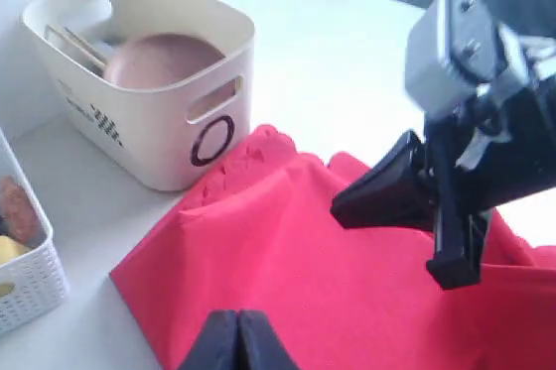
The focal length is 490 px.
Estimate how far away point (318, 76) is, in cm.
72.7
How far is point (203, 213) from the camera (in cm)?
46.7
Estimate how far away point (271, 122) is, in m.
0.658
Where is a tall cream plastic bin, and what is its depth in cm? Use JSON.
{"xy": [146, 128], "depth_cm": 49.3}
